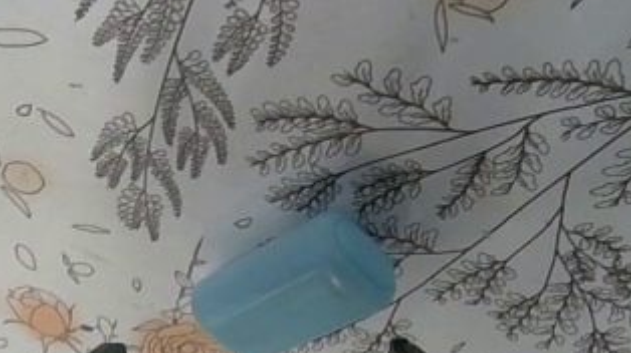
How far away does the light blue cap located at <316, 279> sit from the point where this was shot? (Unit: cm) That's 15.1 centimeters.
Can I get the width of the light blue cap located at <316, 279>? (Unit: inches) That'd be about 0.9 inches.
